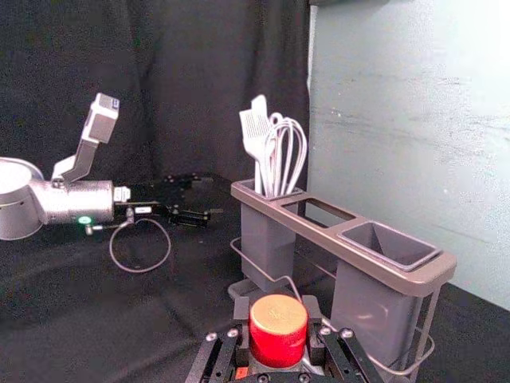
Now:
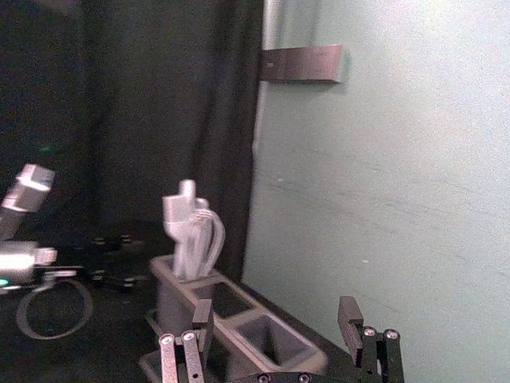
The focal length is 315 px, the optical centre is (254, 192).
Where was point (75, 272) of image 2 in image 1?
[152, 208]
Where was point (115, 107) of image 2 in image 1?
[162, 54]
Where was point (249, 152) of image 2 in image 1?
[304, 87]
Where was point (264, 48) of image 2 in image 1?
out of view
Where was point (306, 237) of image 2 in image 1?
[373, 173]
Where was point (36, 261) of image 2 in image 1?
[114, 198]
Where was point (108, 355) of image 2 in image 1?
[195, 286]
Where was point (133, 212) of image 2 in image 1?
[191, 163]
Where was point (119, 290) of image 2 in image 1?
[196, 223]
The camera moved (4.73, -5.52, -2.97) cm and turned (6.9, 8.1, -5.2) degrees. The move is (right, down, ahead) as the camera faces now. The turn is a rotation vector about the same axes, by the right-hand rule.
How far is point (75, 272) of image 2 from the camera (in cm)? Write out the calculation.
Same point in image 1: (152, 208)
Lens distortion: small
Without the rotation = (152, 208) rotated by (-6.9, -8.1, 5.2) degrees = (96, 236)
Disparity in y = 236 - 272 = -36 px
Pixels from centre = 236 - 192 = 44 px
Depth = (focal length * move down - pixels from centre * move ahead) / disparity = (315 * (-5.52) - 44 * (-2.97)) / (-36) = (-1738.8 - (-130.68)) / (-36) = -1608.12 / (-36) = 44.7 cm
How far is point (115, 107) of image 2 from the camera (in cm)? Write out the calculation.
Same point in image 1: (162, 54)
Lens distortion: small
Without the rotation = (162, 54) rotated by (-6.9, -8.1, 5.2) degrees = (128, 82)
Disparity in y = 82 - 107 = -25 px
Pixels from centre = 82 - 192 = -110 px
Depth = (focal length * move down - pixels from centre * move ahead) / disparity = (315 * (-5.52) - (-110) * (-2.97)) / (-25) = (-1738.8 - 326.7) / (-25) = -2065.5 / (-25) = 82.6 cm
